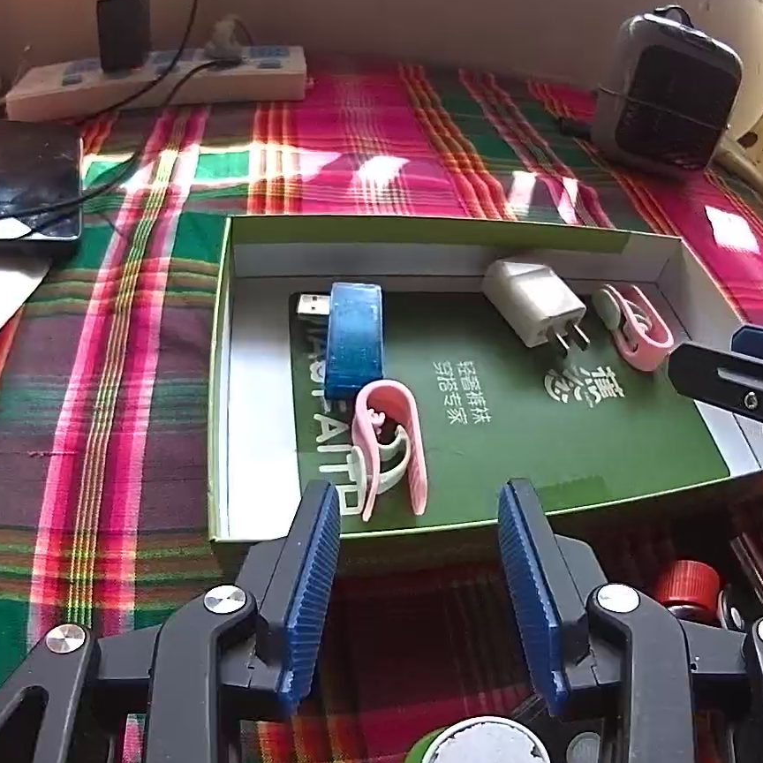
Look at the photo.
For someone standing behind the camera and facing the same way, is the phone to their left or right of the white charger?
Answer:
Left
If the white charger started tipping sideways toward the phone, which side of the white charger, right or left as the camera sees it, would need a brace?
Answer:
Left
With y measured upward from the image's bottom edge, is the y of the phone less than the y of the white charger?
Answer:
No
